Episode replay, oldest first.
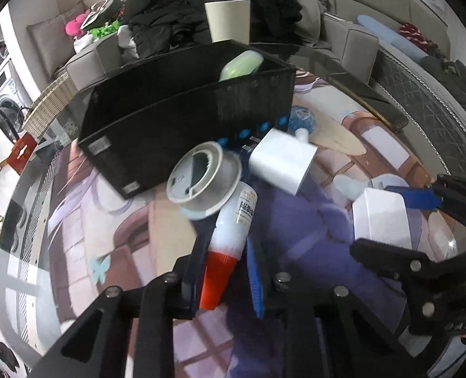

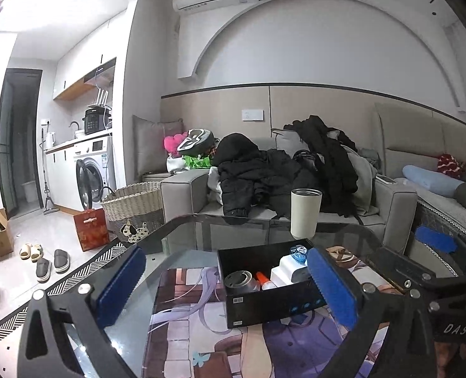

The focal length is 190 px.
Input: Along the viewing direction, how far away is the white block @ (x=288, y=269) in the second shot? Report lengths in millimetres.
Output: 270 millimetres
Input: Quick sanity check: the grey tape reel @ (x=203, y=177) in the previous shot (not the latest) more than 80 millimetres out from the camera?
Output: Yes
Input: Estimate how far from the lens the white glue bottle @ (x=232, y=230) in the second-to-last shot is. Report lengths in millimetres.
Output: 117 millimetres
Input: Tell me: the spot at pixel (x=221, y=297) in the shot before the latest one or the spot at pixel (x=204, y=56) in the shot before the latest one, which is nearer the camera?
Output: The spot at pixel (x=221, y=297) in the shot before the latest one
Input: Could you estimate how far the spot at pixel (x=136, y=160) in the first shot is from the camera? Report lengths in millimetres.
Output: 130 millimetres
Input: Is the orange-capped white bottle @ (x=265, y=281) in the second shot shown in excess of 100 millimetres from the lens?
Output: Yes
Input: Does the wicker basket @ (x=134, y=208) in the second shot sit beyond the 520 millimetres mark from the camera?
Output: Yes
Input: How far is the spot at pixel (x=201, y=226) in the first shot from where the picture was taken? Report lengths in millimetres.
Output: 140 millimetres
